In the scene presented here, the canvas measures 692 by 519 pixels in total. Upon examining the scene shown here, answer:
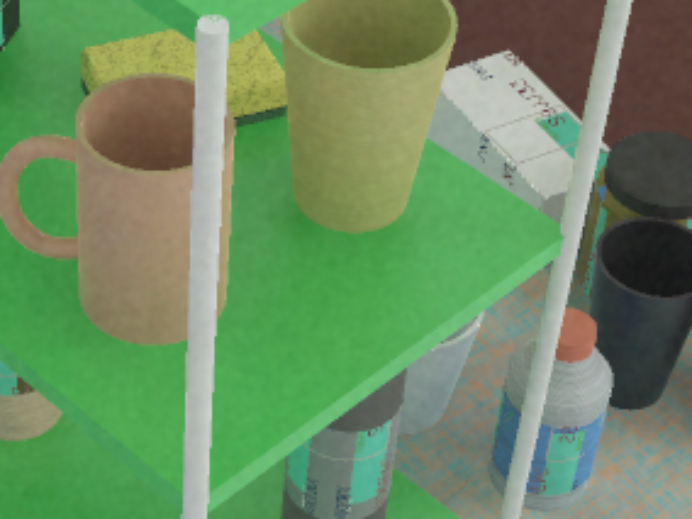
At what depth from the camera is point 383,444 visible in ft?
3.528

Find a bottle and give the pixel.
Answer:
(561, 420)

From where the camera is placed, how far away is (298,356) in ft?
2.969

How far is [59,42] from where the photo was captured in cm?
105.7

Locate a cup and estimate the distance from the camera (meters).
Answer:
(364, 110), 0.904 meters

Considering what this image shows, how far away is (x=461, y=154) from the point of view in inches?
53.85

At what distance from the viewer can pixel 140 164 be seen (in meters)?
0.913

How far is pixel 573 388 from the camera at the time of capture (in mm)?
1131

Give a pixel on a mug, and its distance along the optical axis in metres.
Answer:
[127, 205], 0.846 metres

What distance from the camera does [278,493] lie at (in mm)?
1170

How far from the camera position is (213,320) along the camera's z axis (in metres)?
0.759
